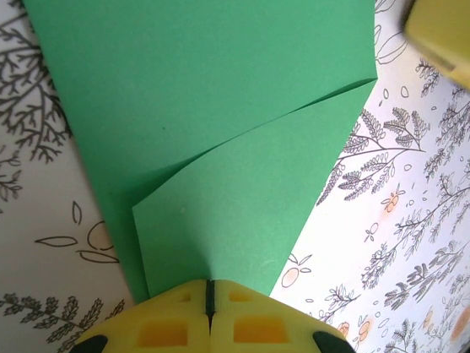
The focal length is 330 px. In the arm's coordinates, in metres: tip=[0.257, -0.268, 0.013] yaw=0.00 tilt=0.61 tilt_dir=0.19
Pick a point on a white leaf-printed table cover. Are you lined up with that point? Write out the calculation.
White leaf-printed table cover: at (26, 273)
Where the gripper would land if lowered straight down: (206, 293)
Error right in the picture ~ -0.042 m
Error up in the picture ~ 0.025 m
Picture right, in the arm's axes = (cos(yaw), sin(yaw)) = (cos(0.00), sin(0.00)) = (1.000, 0.000)
Picture up, in the arm's axes = (-sin(yaw), cos(yaw)) = (0.000, 1.000)
Move = error right * picture right + error up * picture up = -0.042 * (1.000, 0.000) + 0.025 * (0.000, 1.000) = (-0.042, 0.025) m
Goal = tip + move = (0.257, -0.268) + (-0.042, 0.025) = (0.215, -0.243) m
Distance to move = sqrt((-0.042)**2 + 0.025**2) = 0.049 m
Lined up (within 0.02 m)? 0.049 >= 0.02, so no
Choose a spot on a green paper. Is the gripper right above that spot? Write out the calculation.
Green paper: at (170, 63)
Where the gripper would land if lowered straight down: (206, 293)
Error right in the picture ~ -0.008 m
Error up in the picture ~ 0.063 m
Picture right, in the arm's axes = (cos(yaw), sin(yaw)) = (cos(0.00), sin(0.00)) = (1.000, 0.000)
Picture up, in the arm's axes = (-sin(yaw), cos(yaw)) = (0.000, 1.000)
Move = error right * picture right + error up * picture up = -0.008 * (1.000, 0.000) + 0.063 * (0.000, 1.000) = (-0.008, 0.063) m
Goal = tip + move = (0.257, -0.268) + (-0.008, 0.063) = (0.249, -0.205) m
Distance to move = sqrt((-0.008)**2 + 0.063**2) = 0.064 m
Lined up (within 0.02 m)? 0.064 >= 0.02, so no
